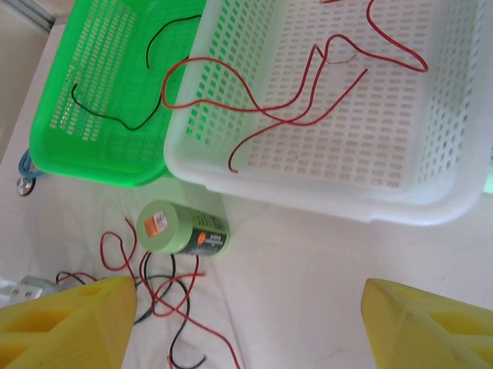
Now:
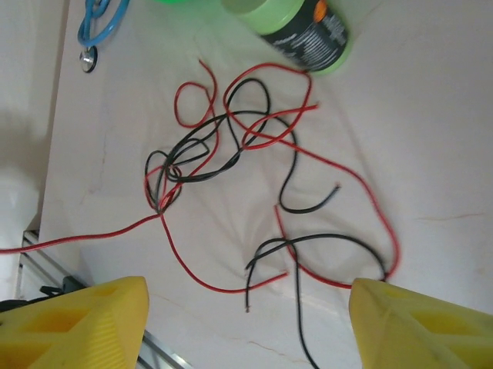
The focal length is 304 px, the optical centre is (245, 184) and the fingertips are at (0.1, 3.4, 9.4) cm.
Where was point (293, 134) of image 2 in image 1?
[188, 296]
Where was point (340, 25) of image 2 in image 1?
[218, 237]
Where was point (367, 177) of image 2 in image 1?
[233, 339]
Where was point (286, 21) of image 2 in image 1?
[183, 247]
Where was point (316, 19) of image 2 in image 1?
[200, 243]
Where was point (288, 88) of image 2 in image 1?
[186, 258]
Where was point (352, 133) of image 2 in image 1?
[225, 303]
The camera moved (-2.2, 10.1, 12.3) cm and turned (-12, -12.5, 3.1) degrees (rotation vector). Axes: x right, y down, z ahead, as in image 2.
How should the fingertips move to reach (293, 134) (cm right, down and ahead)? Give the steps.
In image 1: (188, 296)
Lens distortion: small
Without the rotation = (188, 296) rotated by (12, 12.5, -3.1) degrees = (260, 228)
Disparity in y = 228 - 134 = 94 px
Pixels from centre = 228 - 184 = 44 px
Depth = (focal length * move down - pixels from centre * move ahead) / disparity = (304 * 10.1 - 44 * 12.3) / 94 = (3070.4 - 541.2) / 94 = 2529.2 / 94 = 26.9 cm
Right of the camera = (x - centre x) * depth / focal length = (293 - 245) * 26.9 / 304 = 4.2 cm
Down from the camera = (y - centre y) * depth / focal length = (134 - 184) * 26.9 / 304 = -4.4 cm
From the fingertips = (right, down, depth) - fingertips = (4.2, -4.4, 26.9) - (0.1, 3.4, 9.4) = (4.1, -7.8, 17.5) cm
If I closed now, would that point be between the fingertips? no
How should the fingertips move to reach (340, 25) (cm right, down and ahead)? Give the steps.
In image 1: (218, 237)
Lens distortion: small
Without the rotation = (218, 237) rotated by (12, 12.5, -3.1) degrees = (286, 172)
Disparity in y = 172 - 25 = 147 px
Pixels from centre = 172 - 184 = -12 px
Depth = (focal length * move down - pixels from centre * move ahead) / disparity = (304 * 10.1 - (-12) * 12.3) / 147 = (3070.4 - (-147.6)) / 147 = 3218 / 147 = 21.9 cm
Right of the camera: about 6.9 cm
Down from the camera: about -11.6 cm
From the fingertips = (right, down, depth) - fingertips = (6.9, -11.6, 21.9) - (0.1, 3.4, 9.4) = (6.8, -15.0, 12.5) cm
If I closed now, would that point be between the fingertips? no
